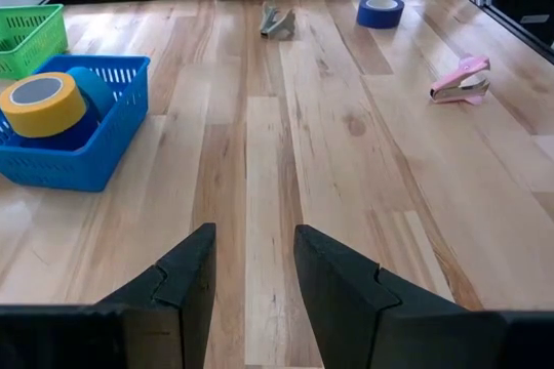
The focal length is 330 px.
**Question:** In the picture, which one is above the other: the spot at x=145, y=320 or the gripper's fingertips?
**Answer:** The gripper's fingertips.

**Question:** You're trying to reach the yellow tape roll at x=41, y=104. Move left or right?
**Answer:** Left.

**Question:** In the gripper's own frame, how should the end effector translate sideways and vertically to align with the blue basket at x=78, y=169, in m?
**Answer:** Left by 0.134m / down by 0.021m.

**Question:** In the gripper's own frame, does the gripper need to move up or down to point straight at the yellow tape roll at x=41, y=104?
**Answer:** Up.

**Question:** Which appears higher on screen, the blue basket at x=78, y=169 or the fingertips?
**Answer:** The blue basket at x=78, y=169.

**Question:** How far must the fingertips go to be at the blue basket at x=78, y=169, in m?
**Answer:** 0.210m.

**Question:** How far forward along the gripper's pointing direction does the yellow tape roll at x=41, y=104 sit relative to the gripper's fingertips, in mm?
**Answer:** 174mm.

